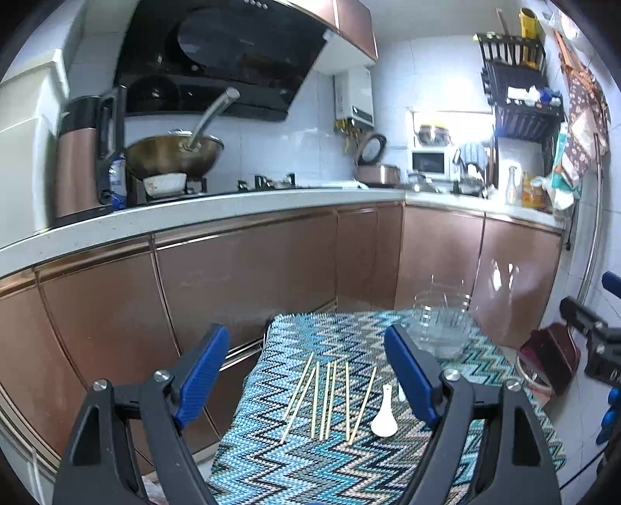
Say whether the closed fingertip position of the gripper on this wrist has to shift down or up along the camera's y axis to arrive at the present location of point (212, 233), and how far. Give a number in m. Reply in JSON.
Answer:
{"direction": "up", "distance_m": 0.094}

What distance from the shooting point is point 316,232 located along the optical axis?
27.99 inches

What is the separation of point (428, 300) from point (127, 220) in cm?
135.6

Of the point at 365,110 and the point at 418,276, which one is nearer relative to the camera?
the point at 418,276

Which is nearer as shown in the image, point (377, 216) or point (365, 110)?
point (377, 216)

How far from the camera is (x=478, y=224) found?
92.3cm

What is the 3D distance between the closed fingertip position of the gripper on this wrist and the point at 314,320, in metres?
0.524

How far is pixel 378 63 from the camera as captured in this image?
144.5 centimetres

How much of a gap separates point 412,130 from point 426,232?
3.093 ft

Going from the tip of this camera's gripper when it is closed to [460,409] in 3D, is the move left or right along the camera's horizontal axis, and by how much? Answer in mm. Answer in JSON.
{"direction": "right", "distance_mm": 52}

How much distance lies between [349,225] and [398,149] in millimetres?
1205

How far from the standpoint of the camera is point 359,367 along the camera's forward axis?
18.01 inches

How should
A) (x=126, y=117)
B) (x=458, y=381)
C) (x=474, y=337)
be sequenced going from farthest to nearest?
(x=126, y=117) > (x=474, y=337) > (x=458, y=381)

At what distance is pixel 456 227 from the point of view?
1010 mm

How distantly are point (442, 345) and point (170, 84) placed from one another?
1.198 meters

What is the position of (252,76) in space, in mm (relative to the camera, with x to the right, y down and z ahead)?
(-236, -793, 774)

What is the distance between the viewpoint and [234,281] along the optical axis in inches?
21.09

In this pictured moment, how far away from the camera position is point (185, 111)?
2.495 feet

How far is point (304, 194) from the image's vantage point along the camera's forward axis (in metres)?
0.632

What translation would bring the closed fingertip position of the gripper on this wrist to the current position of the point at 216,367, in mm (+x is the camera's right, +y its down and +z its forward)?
(-45, 18, -27)

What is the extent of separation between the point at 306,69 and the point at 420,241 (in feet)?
3.490

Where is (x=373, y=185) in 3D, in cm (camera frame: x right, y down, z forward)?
(46.1, -52.5, 155.4)

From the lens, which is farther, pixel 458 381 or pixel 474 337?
pixel 474 337

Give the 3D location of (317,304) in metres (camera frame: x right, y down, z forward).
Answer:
(0.033, 0.144, 0.792)

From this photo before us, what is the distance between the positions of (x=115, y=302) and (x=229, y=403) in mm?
436

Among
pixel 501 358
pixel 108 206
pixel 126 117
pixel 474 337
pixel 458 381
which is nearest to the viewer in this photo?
pixel 458 381

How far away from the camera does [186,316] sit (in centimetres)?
45.8
